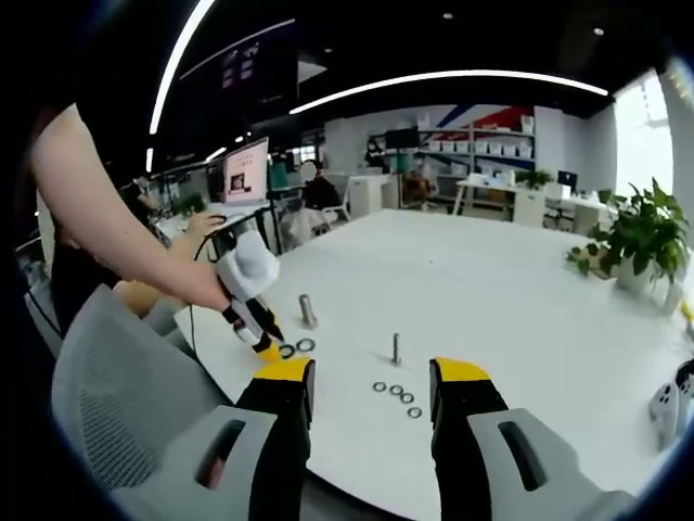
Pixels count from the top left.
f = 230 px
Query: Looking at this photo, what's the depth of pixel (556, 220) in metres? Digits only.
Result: 3.05
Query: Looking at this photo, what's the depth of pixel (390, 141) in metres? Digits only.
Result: 4.04
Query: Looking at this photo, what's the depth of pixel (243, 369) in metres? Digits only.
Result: 0.32
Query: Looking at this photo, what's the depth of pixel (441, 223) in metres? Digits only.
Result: 1.01
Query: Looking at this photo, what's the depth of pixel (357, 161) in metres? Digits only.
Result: 6.16
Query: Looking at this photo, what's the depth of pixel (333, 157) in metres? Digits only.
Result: 6.44
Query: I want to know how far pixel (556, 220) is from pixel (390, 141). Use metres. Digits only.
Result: 3.55
